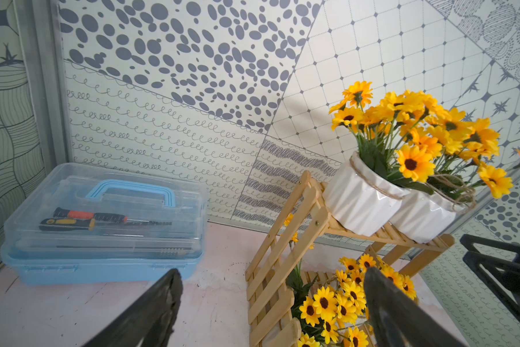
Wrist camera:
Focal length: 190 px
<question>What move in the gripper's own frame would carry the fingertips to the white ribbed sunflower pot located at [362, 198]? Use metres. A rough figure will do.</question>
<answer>0.11 meters right, 0.05 meters down and 0.14 meters forward</answer>
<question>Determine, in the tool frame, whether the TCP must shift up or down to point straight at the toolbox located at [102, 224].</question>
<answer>Down</answer>
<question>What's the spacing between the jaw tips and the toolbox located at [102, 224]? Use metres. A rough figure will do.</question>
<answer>About 0.36 meters</answer>
